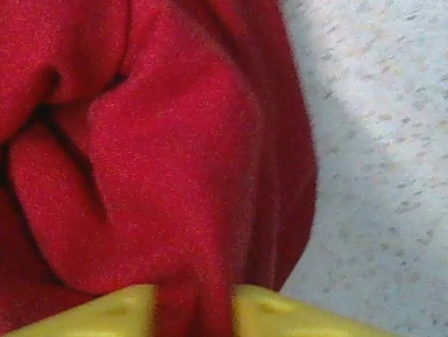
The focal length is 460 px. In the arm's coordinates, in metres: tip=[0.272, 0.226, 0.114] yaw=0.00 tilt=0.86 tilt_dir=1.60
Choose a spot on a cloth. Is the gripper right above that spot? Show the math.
Cloth: at (59, 116)
Where the gripper would land: (193, 308)
Offset right in the picture ~ -0.040 m
Offset up in the picture ~ 0.055 m
Picture right, in the arm's axes = (cos(yaw), sin(yaw)) = (cos(0.00), sin(0.00)) = (1.000, 0.000)
Picture up, in the arm's axes = (-sin(yaw), cos(yaw)) = (0.000, 1.000)
Move = offset right * picture right + offset up * picture up = -0.040 * (1.000, 0.000) + 0.055 * (0.000, 1.000) = (-0.040, 0.055) m
New position = tip + move = (0.272, 0.226) + (-0.040, 0.055) = (0.232, 0.281) m
Distance to move = sqrt((-0.040)**2 + 0.055**2) = 0.068 m
Lined up (within 0.02 m)? 0.068 >= 0.02, so no
